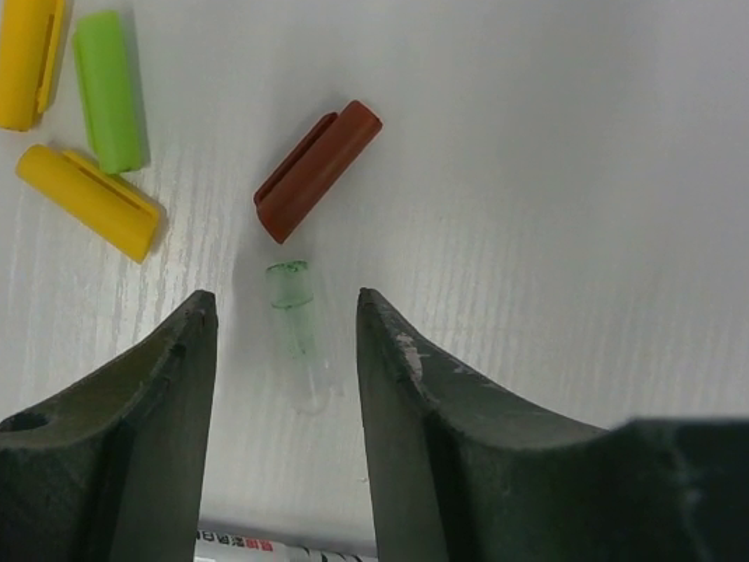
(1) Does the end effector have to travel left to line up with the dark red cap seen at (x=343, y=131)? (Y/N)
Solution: N.
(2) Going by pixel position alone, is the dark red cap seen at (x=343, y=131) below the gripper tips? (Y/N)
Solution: N.
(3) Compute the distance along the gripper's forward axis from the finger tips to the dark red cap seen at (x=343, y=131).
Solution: About 3.9 cm.
